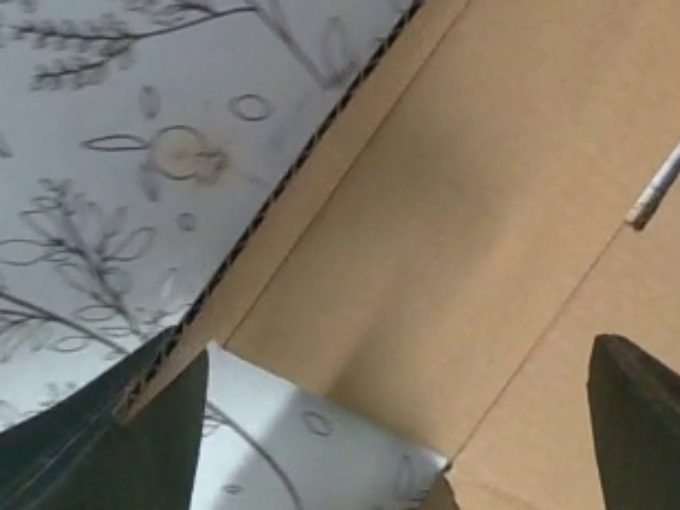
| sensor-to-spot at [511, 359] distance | 0.191 meters |
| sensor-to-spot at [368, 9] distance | 0.157 meters |
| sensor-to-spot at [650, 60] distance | 0.178 meters |
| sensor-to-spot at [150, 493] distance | 0.120 meters |
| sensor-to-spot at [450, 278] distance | 0.180 meters |
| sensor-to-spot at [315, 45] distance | 0.157 meters |
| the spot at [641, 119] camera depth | 0.182 meters |
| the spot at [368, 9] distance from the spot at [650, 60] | 0.059 meters |
